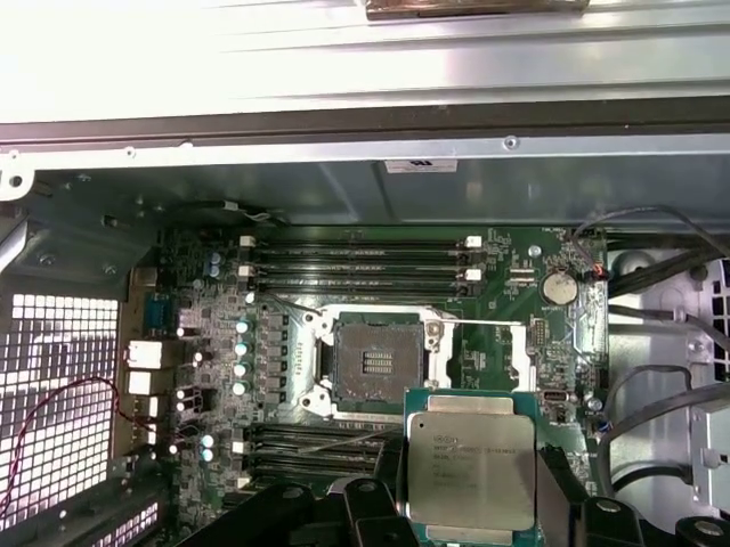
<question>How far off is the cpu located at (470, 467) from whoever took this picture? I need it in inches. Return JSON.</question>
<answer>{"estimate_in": 5.6}</answer>
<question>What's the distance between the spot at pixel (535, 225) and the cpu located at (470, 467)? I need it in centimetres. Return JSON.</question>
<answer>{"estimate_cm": 18.0}</answer>
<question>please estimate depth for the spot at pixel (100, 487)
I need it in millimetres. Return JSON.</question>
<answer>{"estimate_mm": 267}</answer>
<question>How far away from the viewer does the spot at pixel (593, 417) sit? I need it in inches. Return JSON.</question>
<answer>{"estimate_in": 10.3}</answer>
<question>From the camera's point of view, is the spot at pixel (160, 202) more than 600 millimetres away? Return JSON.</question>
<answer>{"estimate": false}</answer>
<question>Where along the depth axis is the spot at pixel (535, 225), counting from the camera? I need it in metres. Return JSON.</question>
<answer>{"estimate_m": 0.277}</answer>
